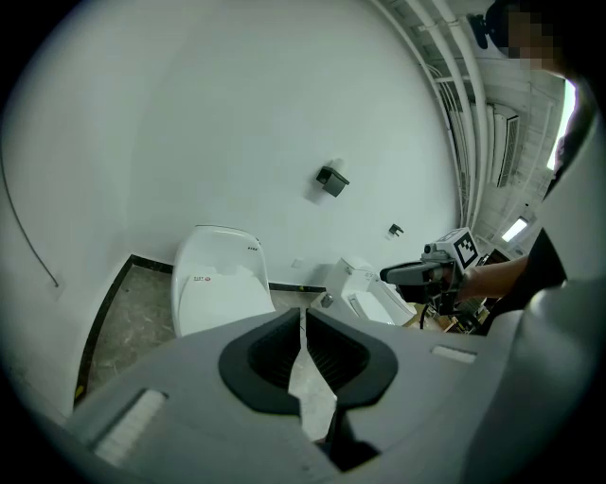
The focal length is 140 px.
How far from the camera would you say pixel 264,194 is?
84.5 centimetres

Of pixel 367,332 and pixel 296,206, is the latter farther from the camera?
yes

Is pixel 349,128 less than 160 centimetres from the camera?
yes

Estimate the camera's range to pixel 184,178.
61.2 centimetres

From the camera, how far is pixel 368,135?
87.3 centimetres

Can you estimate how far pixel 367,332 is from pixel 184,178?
95.4 centimetres

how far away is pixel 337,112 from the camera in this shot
72.3 centimetres

